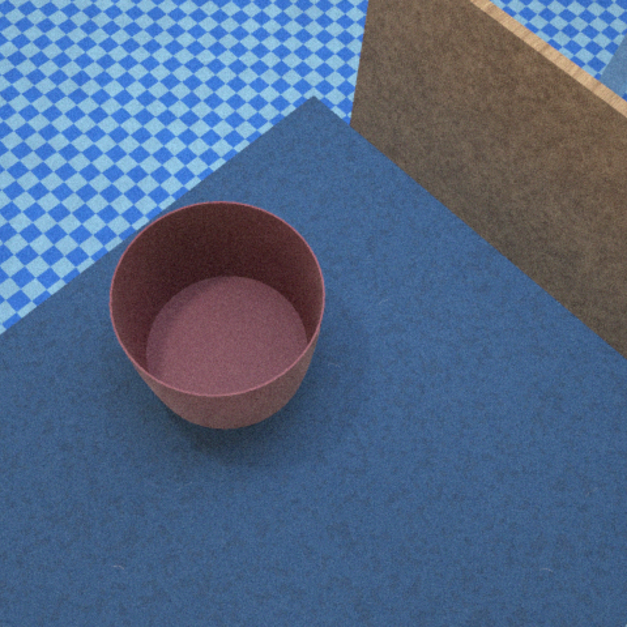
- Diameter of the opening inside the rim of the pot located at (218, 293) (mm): 237 mm
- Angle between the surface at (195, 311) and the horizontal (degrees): 0°
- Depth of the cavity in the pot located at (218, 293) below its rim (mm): 180 mm
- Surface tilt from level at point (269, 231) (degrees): 88°
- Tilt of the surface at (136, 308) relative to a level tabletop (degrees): 86°
